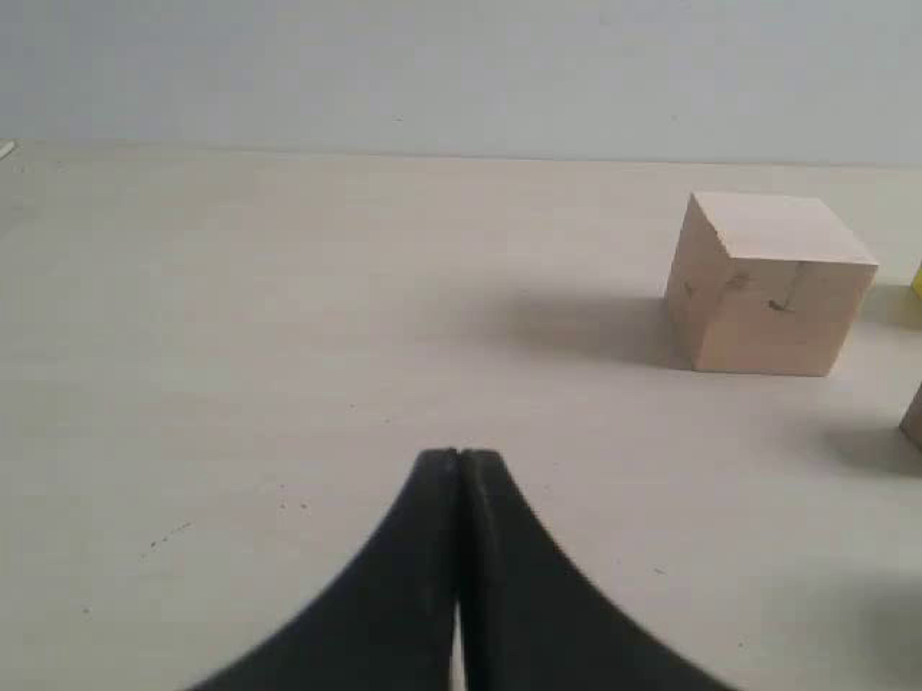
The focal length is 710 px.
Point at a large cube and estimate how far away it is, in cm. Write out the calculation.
Position in the image: (767, 285)
Edge pixels: (668, 280), (868, 289)
Size in the image = √((868 - 668)² + (289 - 280)²) = 200 px
Physical size ≈ 11.4 cm
Distance = focal length × physical size / size in the image = 710 × 11.4 / 200 = 40.5 cm
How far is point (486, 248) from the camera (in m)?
0.530
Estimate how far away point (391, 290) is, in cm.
48.2
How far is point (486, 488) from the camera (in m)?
0.100
